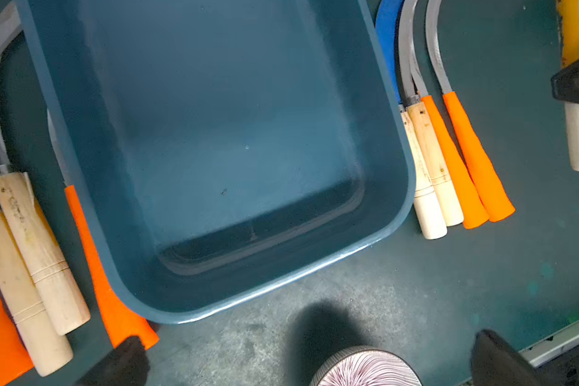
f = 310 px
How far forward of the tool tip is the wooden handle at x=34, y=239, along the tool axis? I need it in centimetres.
13.9
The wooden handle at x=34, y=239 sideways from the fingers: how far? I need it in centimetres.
left by 20.8
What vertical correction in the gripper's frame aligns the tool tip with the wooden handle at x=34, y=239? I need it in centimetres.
down by 5.8
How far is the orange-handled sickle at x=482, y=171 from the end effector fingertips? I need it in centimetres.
32.6
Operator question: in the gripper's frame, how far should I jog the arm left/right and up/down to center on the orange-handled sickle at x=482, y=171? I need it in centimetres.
right by 20.3 / down by 5.4
